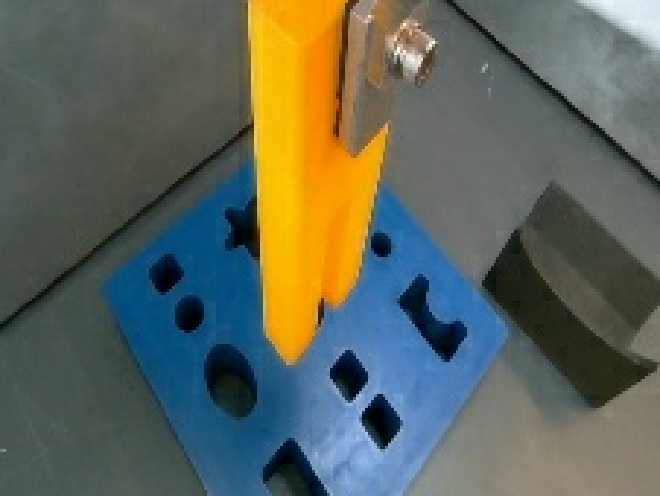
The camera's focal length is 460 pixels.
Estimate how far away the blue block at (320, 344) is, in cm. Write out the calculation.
Real span: about 22.6 cm
Edges: (189, 453), (436, 249)
Apparent span = sqrt((436 - 189)^2 + (453 - 249)^2) = 320 px
Distance = focal length * real span / apparent span = 460 * 22.6 / 320 = 32.5 cm
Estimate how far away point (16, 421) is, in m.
0.350
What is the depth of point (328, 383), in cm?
33.0
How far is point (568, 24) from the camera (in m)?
0.537
